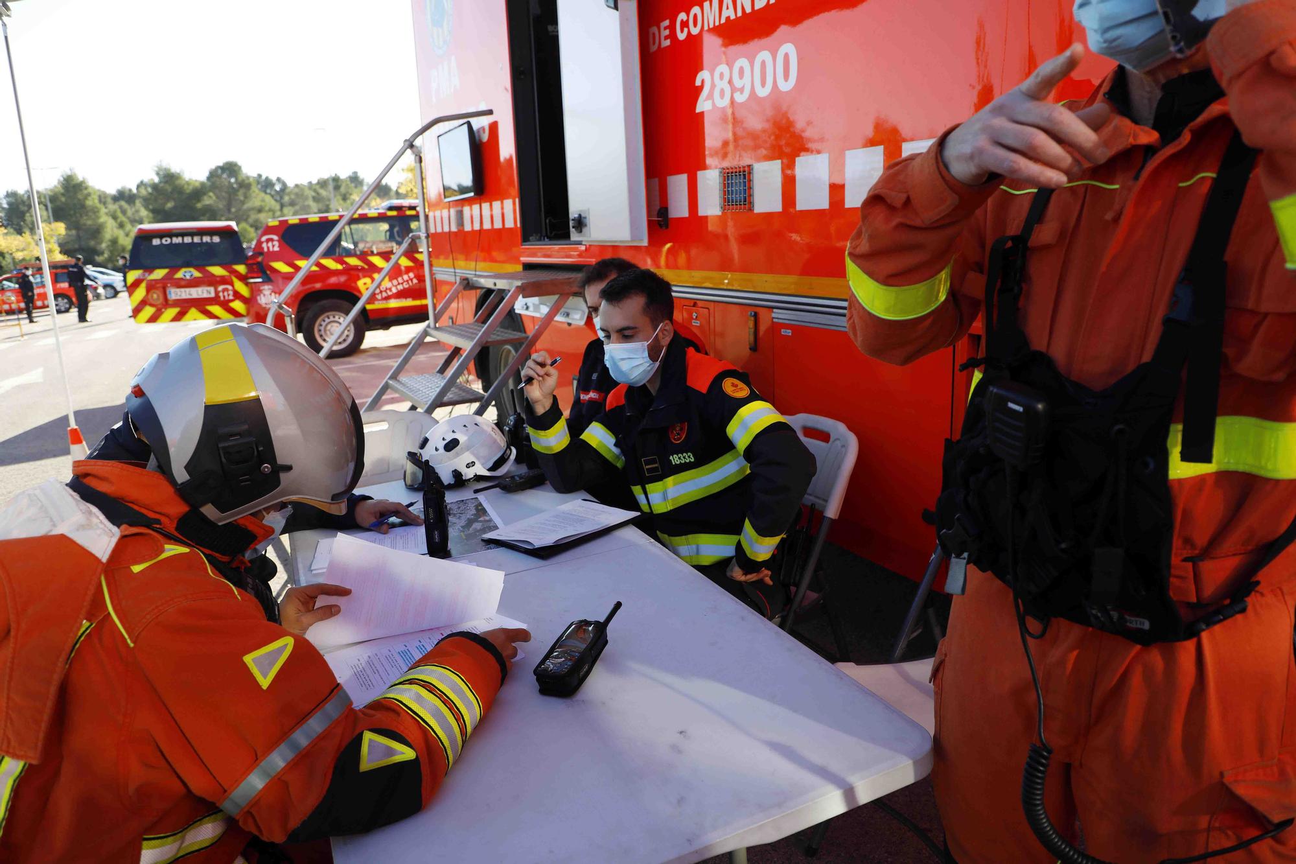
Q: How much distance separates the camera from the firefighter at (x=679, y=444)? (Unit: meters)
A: 2.170
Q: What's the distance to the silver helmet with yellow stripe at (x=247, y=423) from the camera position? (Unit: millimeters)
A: 1274
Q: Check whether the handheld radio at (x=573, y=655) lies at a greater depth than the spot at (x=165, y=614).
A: Yes.
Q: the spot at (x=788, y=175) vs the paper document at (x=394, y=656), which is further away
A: spot at (x=788, y=175)
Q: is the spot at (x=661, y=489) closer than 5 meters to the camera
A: Yes.
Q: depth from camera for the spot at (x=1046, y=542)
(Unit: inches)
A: 43.4
